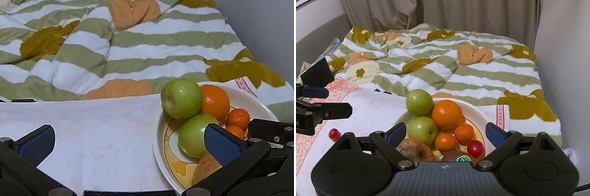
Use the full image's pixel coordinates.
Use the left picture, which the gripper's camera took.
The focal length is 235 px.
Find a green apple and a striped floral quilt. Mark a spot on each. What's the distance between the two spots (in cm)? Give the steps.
Green apple: pixel (195, 134), depth ≈ 26.0 cm
Striped floral quilt: pixel (73, 40), depth ≈ 65.6 cm
Difference in the image plane ≈ 29.0 cm
Depth difference = 65.6 − 26.0 = 39.6 cm
Straight-line distance = √(difference in the image plane² + depth difference²) = √(29.0² + 39.6²) = 49.1 cm
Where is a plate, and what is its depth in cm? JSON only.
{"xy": [262, 111], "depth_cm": 31.6}
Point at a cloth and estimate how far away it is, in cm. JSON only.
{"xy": [98, 134], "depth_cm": 30.3}
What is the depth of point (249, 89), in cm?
39.4
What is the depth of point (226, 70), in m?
0.573
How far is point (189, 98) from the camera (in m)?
0.271
